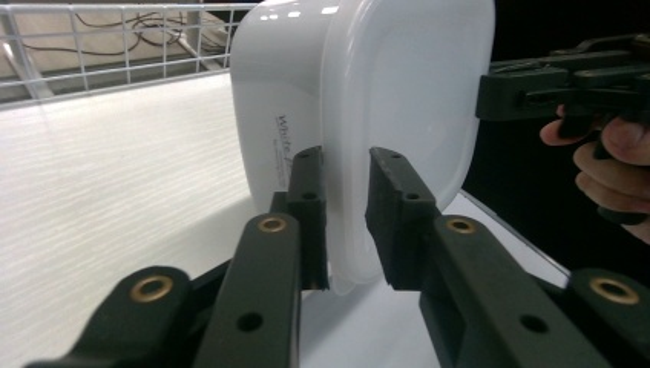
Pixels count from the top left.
more distant of the spot at pixel (200,238) / the spot at pixel (462,46): the spot at pixel (200,238)
the spot at pixel (71,151) distance from lens: 40.1 cm
sensor-to-spot at pixel (16,154) distance: 37.6 cm
